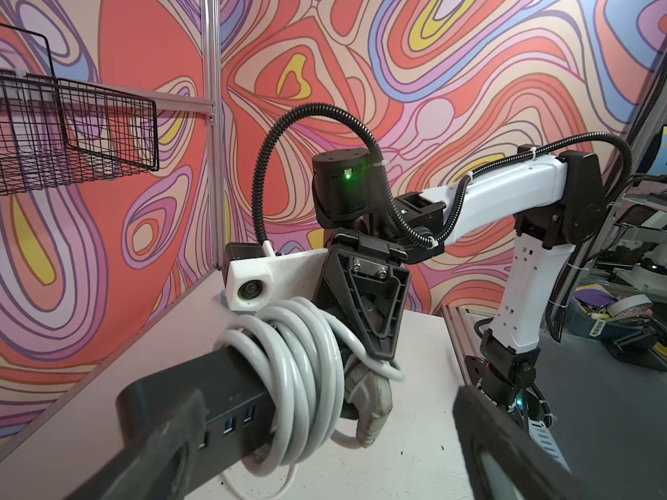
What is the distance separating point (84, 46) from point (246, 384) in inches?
23.55

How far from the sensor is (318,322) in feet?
0.482

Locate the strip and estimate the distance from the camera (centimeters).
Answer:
[211, 373], 12.9 centimeters

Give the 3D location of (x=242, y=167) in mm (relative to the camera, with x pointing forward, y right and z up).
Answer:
(815, -267, 227)

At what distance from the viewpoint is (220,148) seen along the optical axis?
0.797 m

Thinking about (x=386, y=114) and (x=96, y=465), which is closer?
(x=96, y=465)

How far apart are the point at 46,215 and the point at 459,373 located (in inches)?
32.11

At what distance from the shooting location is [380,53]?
0.651 m

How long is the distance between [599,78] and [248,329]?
0.871 m

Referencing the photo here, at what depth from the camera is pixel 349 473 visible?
420 millimetres

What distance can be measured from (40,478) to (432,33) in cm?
98.8

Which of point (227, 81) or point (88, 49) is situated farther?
point (227, 81)

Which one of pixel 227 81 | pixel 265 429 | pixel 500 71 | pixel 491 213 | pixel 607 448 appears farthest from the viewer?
pixel 227 81

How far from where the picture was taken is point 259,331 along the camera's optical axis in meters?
0.138

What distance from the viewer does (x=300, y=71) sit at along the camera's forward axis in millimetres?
696

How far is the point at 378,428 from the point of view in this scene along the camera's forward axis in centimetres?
17.8

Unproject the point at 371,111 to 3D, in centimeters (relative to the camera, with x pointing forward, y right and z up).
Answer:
(69.9, 9.5, 32.7)

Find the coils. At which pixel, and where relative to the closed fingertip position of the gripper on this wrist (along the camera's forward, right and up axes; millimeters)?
[299,346], offset (42, -15, 5)

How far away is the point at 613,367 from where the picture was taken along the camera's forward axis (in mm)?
712
